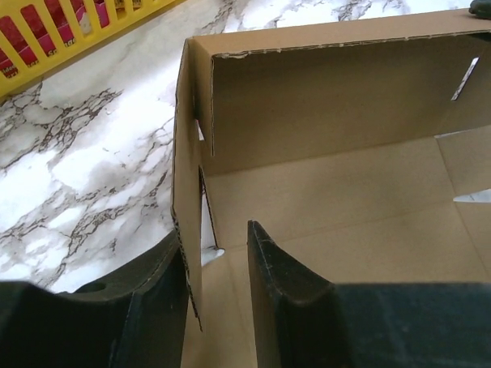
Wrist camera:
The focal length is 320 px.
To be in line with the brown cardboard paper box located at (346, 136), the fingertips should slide 3.2 in to the right.
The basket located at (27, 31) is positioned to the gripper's left.
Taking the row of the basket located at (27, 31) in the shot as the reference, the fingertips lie below it.
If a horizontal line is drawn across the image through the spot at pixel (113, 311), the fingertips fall above it.
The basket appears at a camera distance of 7.4 in.
